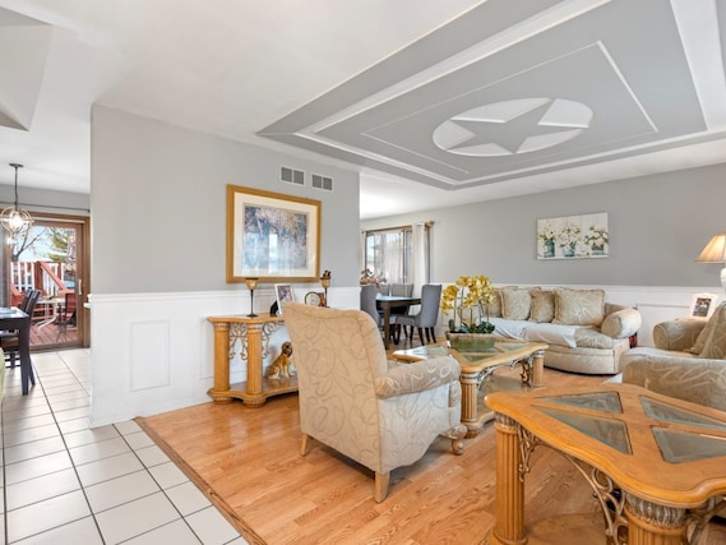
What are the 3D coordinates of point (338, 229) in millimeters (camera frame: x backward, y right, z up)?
(-4406, -292, 517)

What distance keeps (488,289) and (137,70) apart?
9.82 ft

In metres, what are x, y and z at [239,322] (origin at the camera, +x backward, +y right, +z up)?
(-3.24, -1.09, -0.44)

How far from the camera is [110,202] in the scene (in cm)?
285

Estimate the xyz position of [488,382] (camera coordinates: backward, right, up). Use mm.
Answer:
(-3514, 1179, -1037)

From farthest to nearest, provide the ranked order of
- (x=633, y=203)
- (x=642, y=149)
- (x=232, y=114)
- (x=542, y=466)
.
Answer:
(x=633, y=203) > (x=642, y=149) > (x=232, y=114) > (x=542, y=466)

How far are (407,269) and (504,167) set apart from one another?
10.9ft

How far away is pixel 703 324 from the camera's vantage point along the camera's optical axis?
3.13 m

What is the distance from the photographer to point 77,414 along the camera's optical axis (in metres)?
3.01

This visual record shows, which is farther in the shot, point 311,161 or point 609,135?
point 311,161

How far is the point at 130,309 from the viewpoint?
2.96m

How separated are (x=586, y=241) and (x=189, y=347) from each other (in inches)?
203

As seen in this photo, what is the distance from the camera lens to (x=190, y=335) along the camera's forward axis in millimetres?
3303

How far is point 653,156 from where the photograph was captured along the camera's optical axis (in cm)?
396

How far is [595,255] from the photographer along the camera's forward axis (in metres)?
5.13

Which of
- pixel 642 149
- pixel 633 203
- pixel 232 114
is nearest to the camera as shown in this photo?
pixel 232 114

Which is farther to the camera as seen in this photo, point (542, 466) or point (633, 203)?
point (633, 203)

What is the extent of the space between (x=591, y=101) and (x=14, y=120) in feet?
15.2

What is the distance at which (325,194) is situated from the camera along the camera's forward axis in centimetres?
428

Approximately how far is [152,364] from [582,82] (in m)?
3.86

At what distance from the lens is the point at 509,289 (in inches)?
216

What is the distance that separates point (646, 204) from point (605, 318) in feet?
5.09

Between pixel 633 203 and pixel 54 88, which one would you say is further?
pixel 633 203
